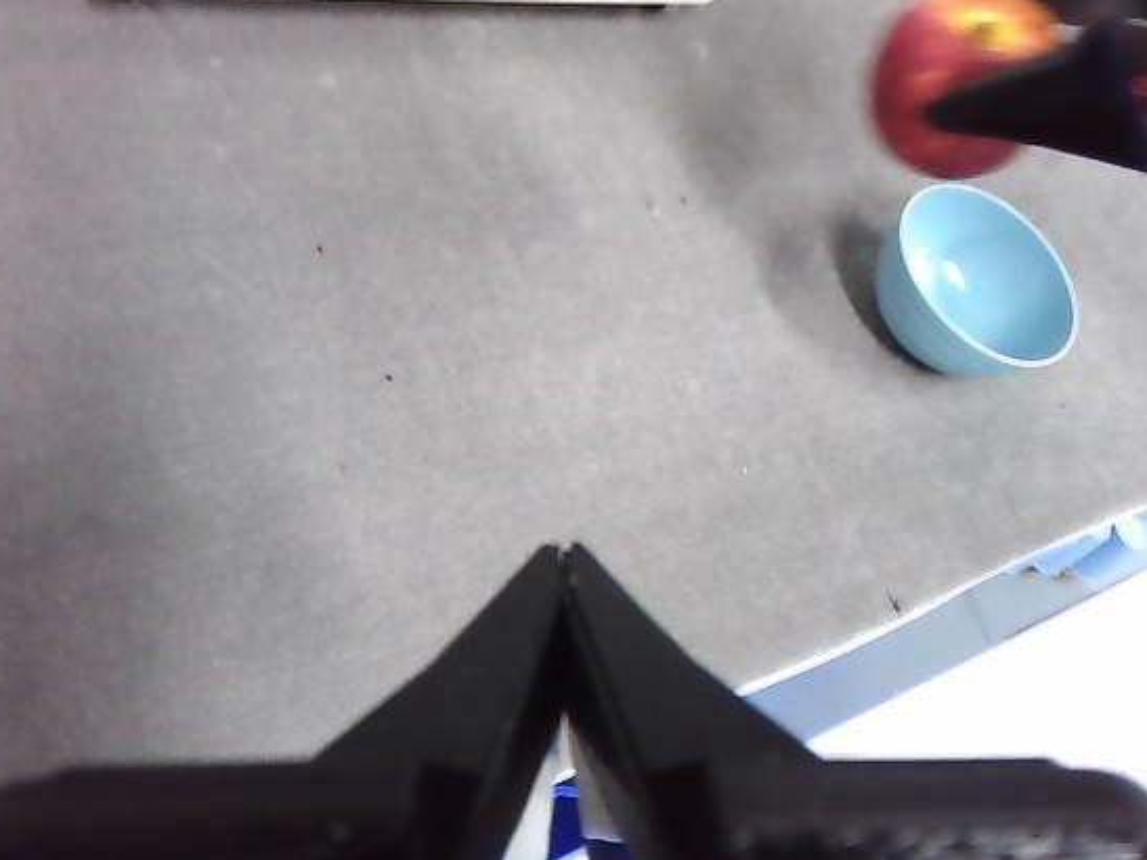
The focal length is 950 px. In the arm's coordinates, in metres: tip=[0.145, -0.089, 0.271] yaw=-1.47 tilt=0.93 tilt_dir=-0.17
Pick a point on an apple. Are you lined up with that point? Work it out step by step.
Apple: pixel (957, 34)
Where the gripper would land if lowered vertically: (307, 819)
Gap right in the picture ~ 0.185 m
Gap up in the picture ~ 0.262 m
Picture right, in the arm's axes = (cos(yaw), sin(yaw)) = (cos(-1.47), sin(-1.47)) = (0.101, -0.995)
Picture up, in the arm's axes = (-sin(yaw), cos(yaw)) = (0.995, 0.101)
Move = gap right * picture right + gap up * picture up = 0.185 * (0.101, -0.995) + 0.262 * (0.995, 0.101) = (0.279, -0.158) m
Target = tip + move = (0.145, -0.089) + (0.279, -0.158) = (0.424, -0.247) m
Distance to move = sqrt(0.279**2 + (-0.158)**2) = 0.321 m
Lined up (within 0.02 m)? 0.321 >= 0.02, so no
